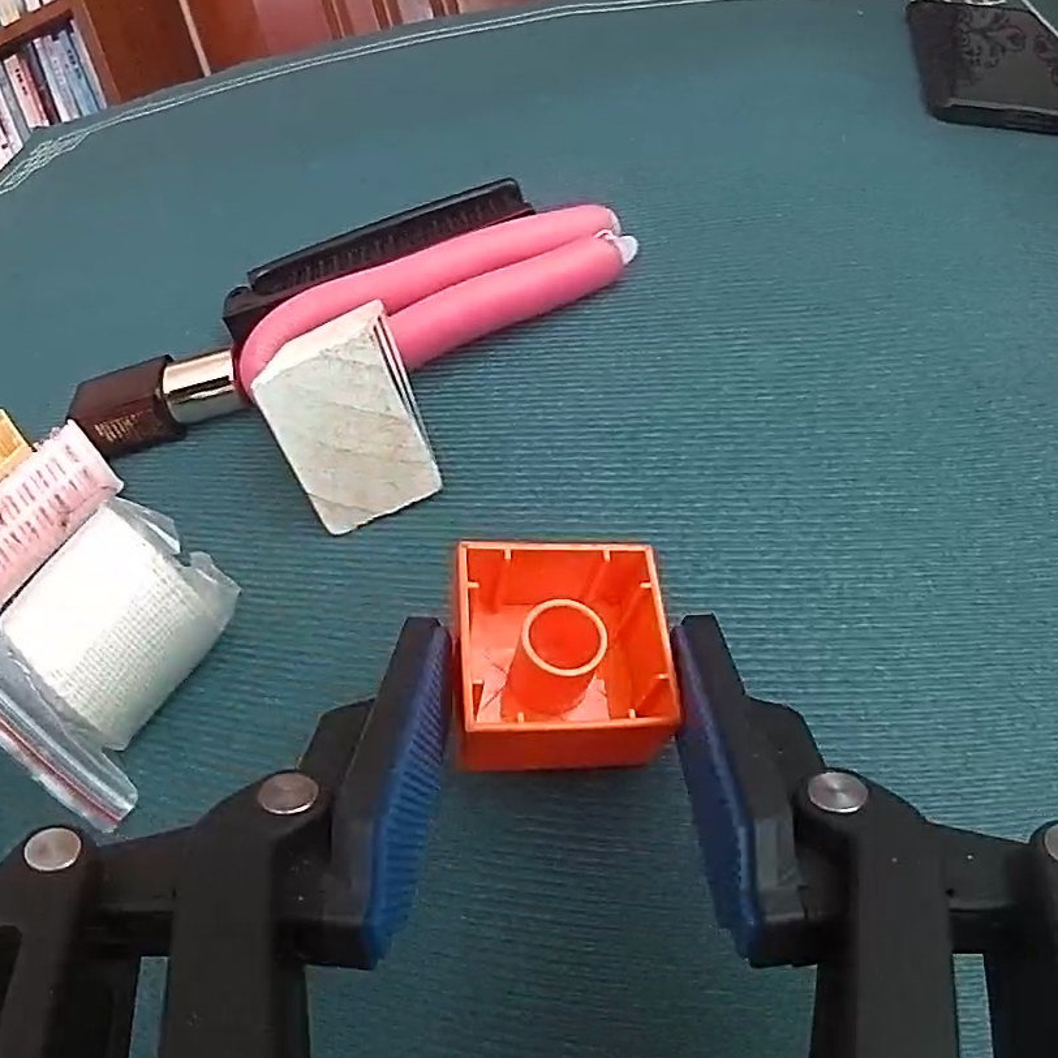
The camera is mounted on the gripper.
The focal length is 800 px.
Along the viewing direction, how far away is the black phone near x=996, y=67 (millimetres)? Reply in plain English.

The camera sees the black phone near x=996, y=67 at a depth of 285 mm.

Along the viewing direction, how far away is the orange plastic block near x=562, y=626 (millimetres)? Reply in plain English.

The camera sees the orange plastic block near x=562, y=626 at a depth of 117 mm.

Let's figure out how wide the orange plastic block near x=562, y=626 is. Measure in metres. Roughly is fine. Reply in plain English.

The real width of the orange plastic block near x=562, y=626 is roughly 0.03 m.

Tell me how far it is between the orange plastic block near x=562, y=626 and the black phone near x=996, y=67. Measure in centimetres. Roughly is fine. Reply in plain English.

The actual distance between the orange plastic block near x=562, y=626 and the black phone near x=996, y=67 is close to 32 cm.

